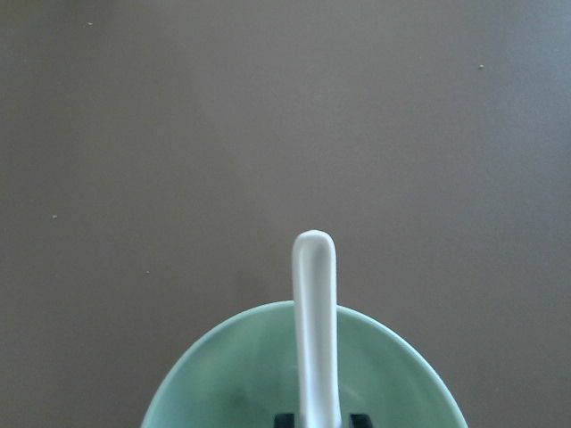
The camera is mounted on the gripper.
Does the spot at (395, 378) lie farther from the camera than the spot at (270, 256)? Write 1 for yes and 0 for no. -> 0
From the camera, how far is the spot at (368, 23)? A rough figure will do. -> 33 cm.
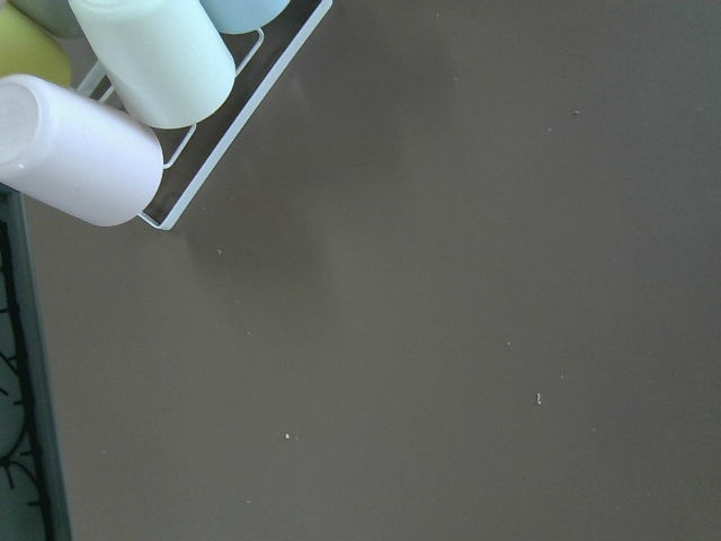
From the camera, how far is the spot at (270, 33)? A rough figure will do. -> 41 cm.
